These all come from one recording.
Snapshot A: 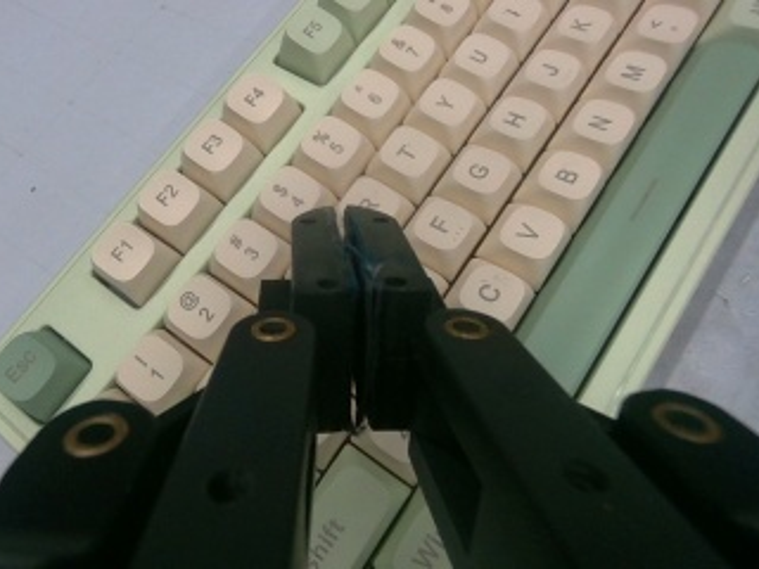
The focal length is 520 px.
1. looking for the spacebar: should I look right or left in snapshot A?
right
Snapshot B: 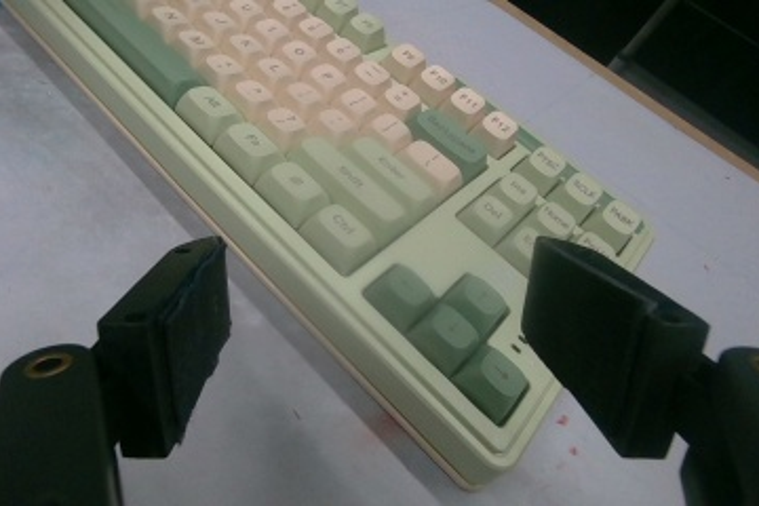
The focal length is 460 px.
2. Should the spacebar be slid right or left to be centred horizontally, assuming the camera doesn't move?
right
